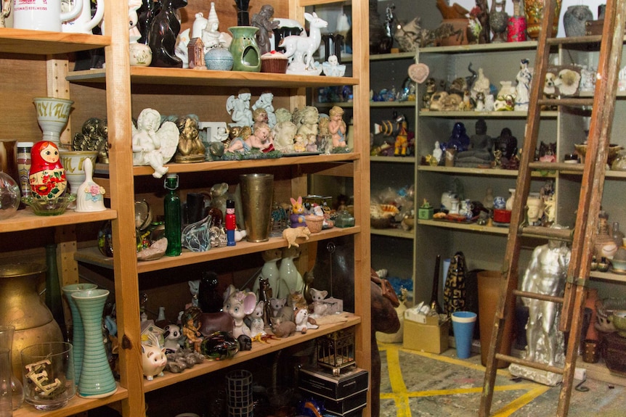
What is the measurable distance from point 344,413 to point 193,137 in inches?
53.9

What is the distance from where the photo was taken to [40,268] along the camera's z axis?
209 centimetres

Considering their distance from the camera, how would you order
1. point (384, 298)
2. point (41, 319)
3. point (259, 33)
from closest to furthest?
1. point (41, 319)
2. point (259, 33)
3. point (384, 298)

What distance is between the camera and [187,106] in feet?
9.05

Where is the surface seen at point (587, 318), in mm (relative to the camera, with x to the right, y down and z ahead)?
(1792, 721, 4406)

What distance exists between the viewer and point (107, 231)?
7.23ft

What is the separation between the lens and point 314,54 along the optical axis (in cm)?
339

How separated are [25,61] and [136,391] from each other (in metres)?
1.14

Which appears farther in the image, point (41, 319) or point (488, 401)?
point (488, 401)

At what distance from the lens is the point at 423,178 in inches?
198

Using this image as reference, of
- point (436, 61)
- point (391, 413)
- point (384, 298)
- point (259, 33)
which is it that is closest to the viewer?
point (259, 33)

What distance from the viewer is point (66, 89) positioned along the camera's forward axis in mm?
2324

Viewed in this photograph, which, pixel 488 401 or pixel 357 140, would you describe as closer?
pixel 357 140

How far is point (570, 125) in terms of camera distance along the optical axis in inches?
172

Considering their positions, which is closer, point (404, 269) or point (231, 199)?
point (231, 199)

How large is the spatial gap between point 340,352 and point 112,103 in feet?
5.12

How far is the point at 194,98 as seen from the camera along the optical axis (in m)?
2.78

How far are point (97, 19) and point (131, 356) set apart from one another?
1056mm

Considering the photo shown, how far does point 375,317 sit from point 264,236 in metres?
0.88

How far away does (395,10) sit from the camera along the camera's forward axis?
5547 millimetres

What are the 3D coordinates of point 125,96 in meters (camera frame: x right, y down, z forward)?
(-0.58, -0.34, 2.07)

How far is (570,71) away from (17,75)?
3.28 meters

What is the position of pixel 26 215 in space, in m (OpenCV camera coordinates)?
(-0.84, 0.02, 1.98)
